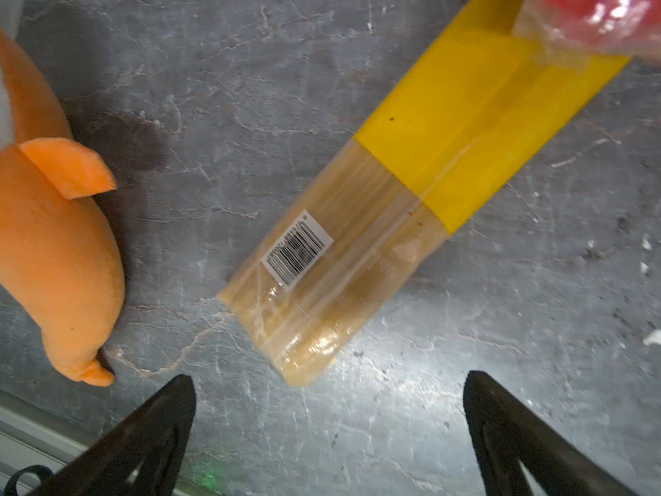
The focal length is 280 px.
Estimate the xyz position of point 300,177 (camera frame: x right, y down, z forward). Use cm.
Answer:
(-2.0, -4.5, 18.5)

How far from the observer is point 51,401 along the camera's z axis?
22.1 cm

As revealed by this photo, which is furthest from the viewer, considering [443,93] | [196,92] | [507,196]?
[196,92]

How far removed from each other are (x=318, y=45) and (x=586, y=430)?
27.8 cm

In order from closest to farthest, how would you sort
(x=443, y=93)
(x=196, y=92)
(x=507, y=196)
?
(x=443, y=93), (x=507, y=196), (x=196, y=92)

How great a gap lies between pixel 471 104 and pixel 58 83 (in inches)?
11.60

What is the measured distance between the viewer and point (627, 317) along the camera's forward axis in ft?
0.53

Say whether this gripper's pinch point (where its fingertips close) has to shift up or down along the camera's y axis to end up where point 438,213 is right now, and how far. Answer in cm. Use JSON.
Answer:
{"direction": "up", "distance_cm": 6.4}

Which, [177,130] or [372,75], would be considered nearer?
[372,75]

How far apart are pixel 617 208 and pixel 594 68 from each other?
7.6 centimetres

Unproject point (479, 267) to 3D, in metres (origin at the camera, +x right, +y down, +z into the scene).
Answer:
(0.092, 0.011, 0.172)

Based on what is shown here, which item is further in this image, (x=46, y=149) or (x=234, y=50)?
(x=234, y=50)

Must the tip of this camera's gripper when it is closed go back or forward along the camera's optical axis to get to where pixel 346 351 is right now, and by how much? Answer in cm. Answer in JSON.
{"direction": "forward", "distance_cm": 9.0}

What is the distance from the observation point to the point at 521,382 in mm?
172

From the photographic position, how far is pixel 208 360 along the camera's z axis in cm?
20.1

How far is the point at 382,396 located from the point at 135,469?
0.14 m

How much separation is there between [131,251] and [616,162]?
32.1 cm

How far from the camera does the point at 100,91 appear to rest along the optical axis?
0.666 ft

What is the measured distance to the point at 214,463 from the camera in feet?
0.67

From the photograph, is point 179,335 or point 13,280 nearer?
point 13,280

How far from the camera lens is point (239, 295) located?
0.17 m

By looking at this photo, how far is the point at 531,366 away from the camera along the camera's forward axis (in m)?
0.17

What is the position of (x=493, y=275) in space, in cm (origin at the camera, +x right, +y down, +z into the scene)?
(10.1, 1.5, 17.1)

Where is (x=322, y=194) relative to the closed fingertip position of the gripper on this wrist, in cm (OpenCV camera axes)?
(-0.4, -7.5, 6.0)

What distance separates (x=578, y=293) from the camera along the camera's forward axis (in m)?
0.17

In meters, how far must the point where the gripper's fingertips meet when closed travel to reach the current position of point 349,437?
0.12

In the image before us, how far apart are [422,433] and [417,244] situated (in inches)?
4.69
